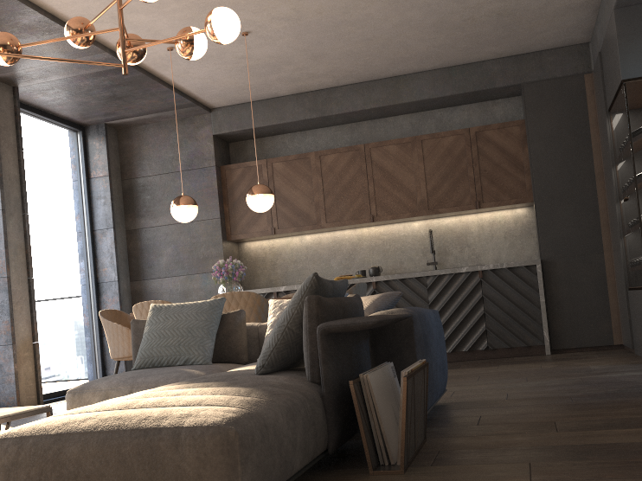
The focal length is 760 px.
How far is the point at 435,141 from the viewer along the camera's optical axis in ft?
27.0

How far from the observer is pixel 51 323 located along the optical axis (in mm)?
7739

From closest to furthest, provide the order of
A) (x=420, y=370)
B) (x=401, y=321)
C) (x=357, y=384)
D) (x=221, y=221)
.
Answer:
(x=357, y=384), (x=420, y=370), (x=401, y=321), (x=221, y=221)

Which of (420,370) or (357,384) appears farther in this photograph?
(420,370)

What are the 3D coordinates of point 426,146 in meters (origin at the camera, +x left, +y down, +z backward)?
(-1.13, -1.00, -8.24)

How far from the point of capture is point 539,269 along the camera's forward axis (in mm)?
7614

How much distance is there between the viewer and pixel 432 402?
395 centimetres

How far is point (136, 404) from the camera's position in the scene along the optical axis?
2.43 m

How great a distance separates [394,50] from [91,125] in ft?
11.9

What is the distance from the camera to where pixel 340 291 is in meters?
3.49

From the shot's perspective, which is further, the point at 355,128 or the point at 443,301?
the point at 355,128

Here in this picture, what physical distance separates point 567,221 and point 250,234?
3.41 m

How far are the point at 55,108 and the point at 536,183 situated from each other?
5.01 m

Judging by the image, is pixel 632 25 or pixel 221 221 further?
pixel 221 221

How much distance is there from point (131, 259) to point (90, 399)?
4.94 meters

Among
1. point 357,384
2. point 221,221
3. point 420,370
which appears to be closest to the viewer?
point 357,384

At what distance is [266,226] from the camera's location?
8641 mm

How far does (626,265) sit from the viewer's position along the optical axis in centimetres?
683

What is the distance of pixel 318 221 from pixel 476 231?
1.73 m

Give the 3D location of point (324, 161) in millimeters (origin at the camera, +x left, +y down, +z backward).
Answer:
(-33, -872, -8525)

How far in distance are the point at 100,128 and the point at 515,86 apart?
4.57 m

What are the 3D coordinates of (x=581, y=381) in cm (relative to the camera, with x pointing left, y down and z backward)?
(-173, 94, -506)

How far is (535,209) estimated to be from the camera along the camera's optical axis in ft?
25.5
